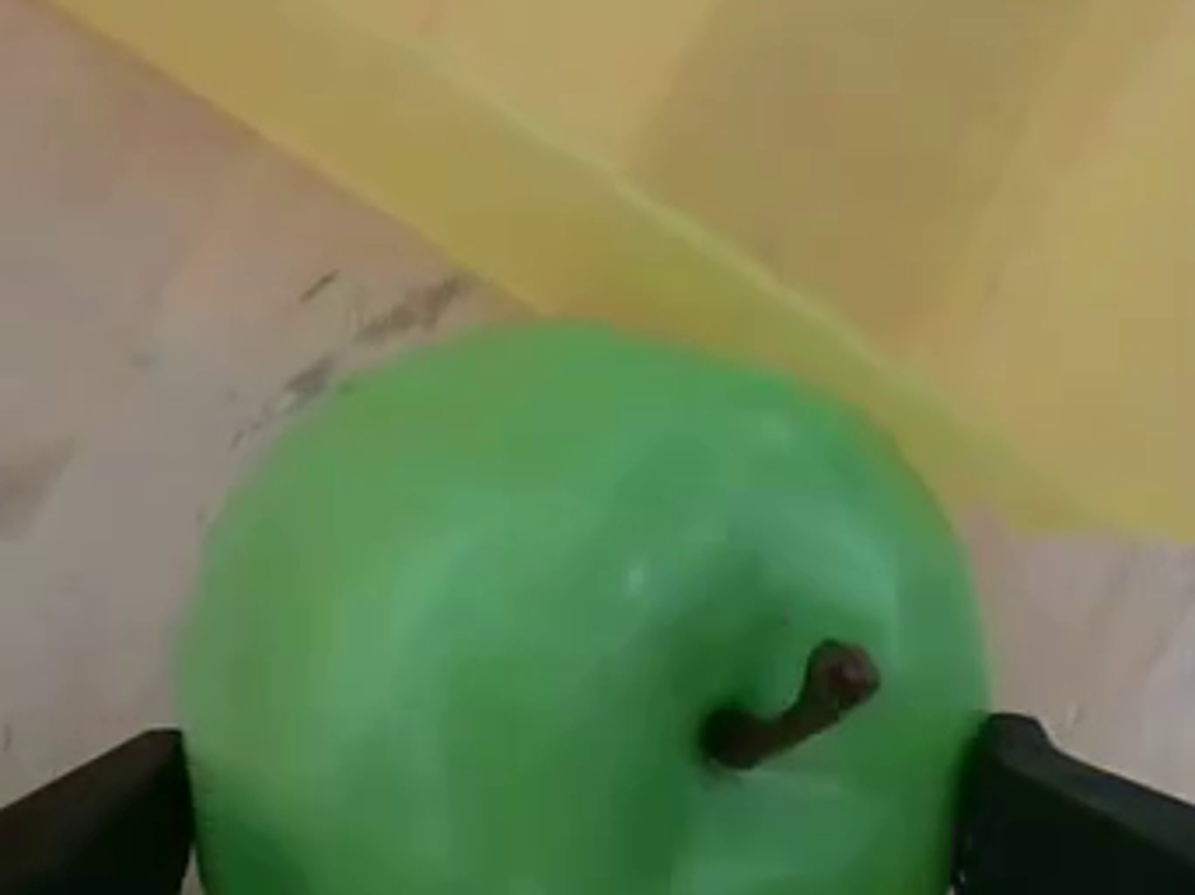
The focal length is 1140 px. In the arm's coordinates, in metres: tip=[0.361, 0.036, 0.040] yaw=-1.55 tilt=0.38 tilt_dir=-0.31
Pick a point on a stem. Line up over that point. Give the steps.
Stem: pixel (746, 735)
Spot straight below the gripper: (561, 768)
Offset right in the image ≈ 0.007 m
Offset up in the image ≈ 0.007 m
Image right, in the arm's axes = (cos(yaw), sin(yaw)) = (cos(-1.55), sin(-1.55)) = (0.021, -1.000)
Image up, in the arm's axes = (-sin(yaw), cos(yaw)) = (1.000, 0.021)
Move = offset right * image right + offset up * image up = 0.007 * (0.021, -1.000) + 0.007 * (1.000, 0.021) = (0.007, -0.007) m
Goal = tip + move = (0.361, 0.036) + (0.007, -0.007) = (0.368, 0.029) m
Length of the move = sqrt(0.007^2 + (-0.007)^2) = 0.010 m
Lined up before the move (within 0.02 m)? 0.010 < 0.02, so yes
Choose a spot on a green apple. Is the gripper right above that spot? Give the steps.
Green apple: pixel (581, 662)
Spot straight below the gripper: (561, 768)
Offset right in the image ≈ -0.006 m
Offset up in the image ≈ 0.013 m
Image right, in the arm's axes = (cos(yaw), sin(yaw)) = (cos(-1.55), sin(-1.55)) = (0.021, -1.000)
Image up, in the arm's axes = (-sin(yaw), cos(yaw)) = (1.000, 0.021)
Move = offset right * image right + offset up * image up = -0.006 * (0.021, -1.000) + 0.013 * (1.000, 0.021) = (0.013, 0.006) m
Goal = tip + move = (0.361, 0.036) + (0.013, 0.006) = (0.374, 0.042) m
Length of the move = sqrt(0.013^2 + 0.006^2) = 0.014 m
Lined up (within 0.02 m)? 0.014 < 0.02, so yes
